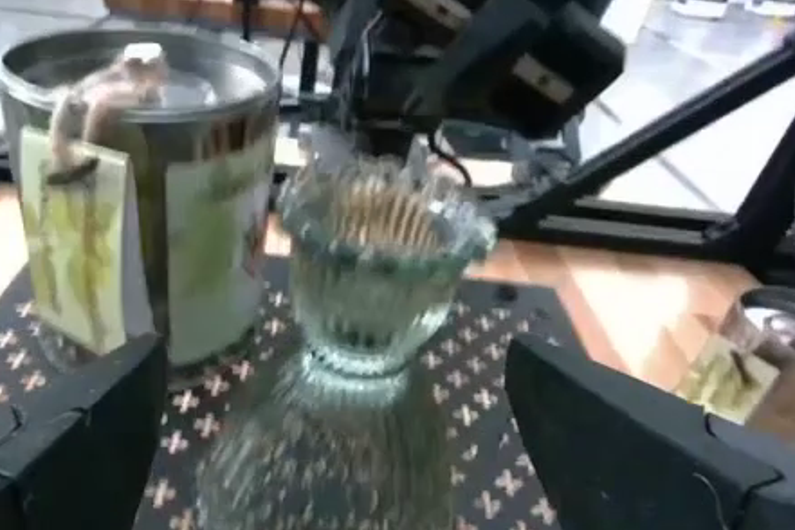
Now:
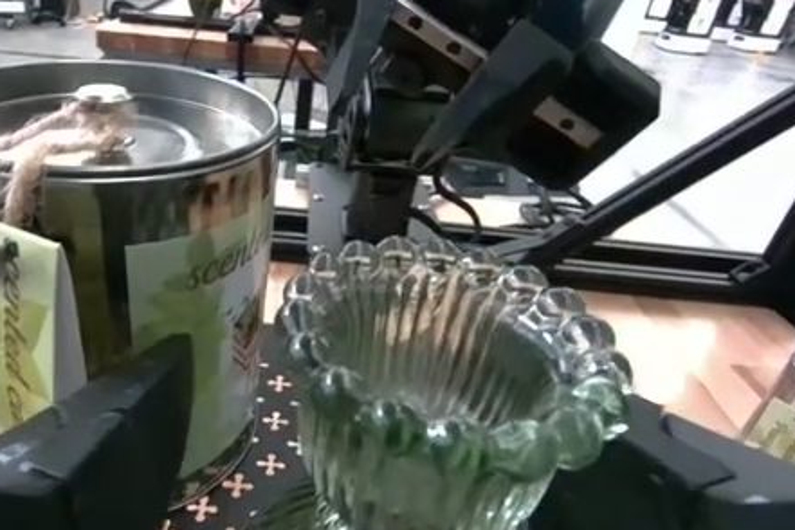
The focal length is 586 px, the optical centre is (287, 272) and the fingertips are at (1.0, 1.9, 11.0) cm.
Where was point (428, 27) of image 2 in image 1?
out of view
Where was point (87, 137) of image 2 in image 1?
[133, 87]
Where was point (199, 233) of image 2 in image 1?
[219, 161]
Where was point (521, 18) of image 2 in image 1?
out of view
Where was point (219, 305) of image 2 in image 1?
[232, 218]
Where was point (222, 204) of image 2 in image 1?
[236, 140]
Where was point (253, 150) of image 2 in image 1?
[259, 100]
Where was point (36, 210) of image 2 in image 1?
[105, 139]
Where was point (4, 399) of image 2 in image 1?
[80, 275]
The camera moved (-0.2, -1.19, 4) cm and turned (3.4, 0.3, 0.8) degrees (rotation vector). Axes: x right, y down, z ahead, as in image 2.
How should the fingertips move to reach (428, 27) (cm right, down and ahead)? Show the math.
In image 1: out of view, so can't triangulate
Depth by eye ≈ 25.3 cm
Right of the camera = (x - centre x) × depth / focal length = (428 - 287) × 25.3 / 586 = 6.1 cm
Down from the camera = (y - centre y) × depth / focal length = (27 - 272) × 25.3 / 586 = -10.6 cm
Offset = (right, down, depth) - fingertips = (6.1, -10.6, 25.3) - (1.0, 1.9, 11.0) = (5.1, -12.5, 14.3) cm
Is that point where the fingertips would close? no
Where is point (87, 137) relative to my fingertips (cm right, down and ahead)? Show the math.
In image 1: (133, 87)
Lens distortion: small
With the camera's turn undone = (133, 87) rotated by (-3.4, -0.3, -0.8) degrees = (130, 126)
Parallax in x = 130 - 87 = 43 px
Pixels from centre = 130 - 287 = -157 px
Depth = (focal length × move right - pixels from centre × move ahead) / parallax = (586 × (-0.2) - (-157) × 4) / 43 = (-117.2 - (-628)) / 43 = 510.8 / 43 = 11.9 cm
Right of the camera = (x - centre x) × depth / focal length = (87 - 287) × 11.9 / 586 = -4.1 cm
Down from the camera = (y - centre y) × depth / focal length = (137 - 272) × 11.9 / 586 = -2.7 cm
Offset = (right, down, depth) - fingertips = (-4.1, -2.7, 11.9) - (1.0, 1.9, 11.0) = (-5.1, -4.6, 0.9) cm
Is that point where the fingertips would close? no
